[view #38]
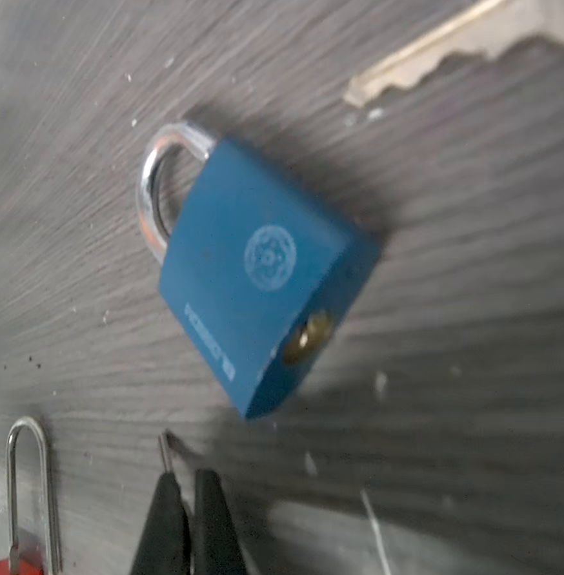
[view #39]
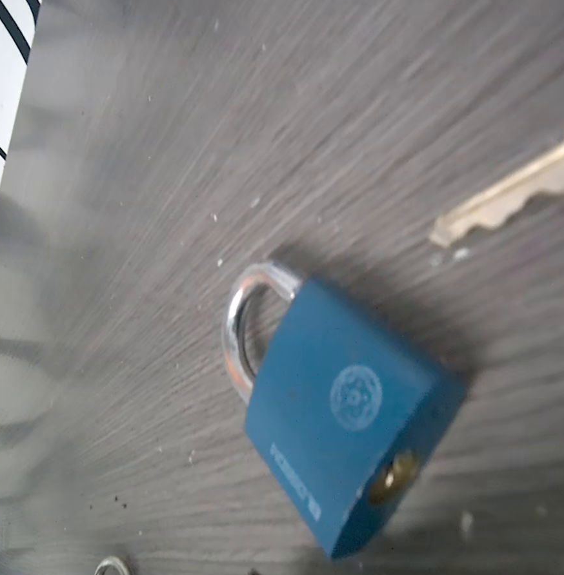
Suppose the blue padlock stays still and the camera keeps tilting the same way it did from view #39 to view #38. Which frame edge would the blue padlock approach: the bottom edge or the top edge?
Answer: The top edge.
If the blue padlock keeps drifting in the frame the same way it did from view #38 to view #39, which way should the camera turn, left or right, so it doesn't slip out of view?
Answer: Right.
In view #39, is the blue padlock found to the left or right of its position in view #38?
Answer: Right.
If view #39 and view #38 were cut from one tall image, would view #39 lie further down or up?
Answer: Up.
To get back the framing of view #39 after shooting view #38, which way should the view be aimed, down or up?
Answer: Up.
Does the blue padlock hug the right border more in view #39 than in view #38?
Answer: Yes.
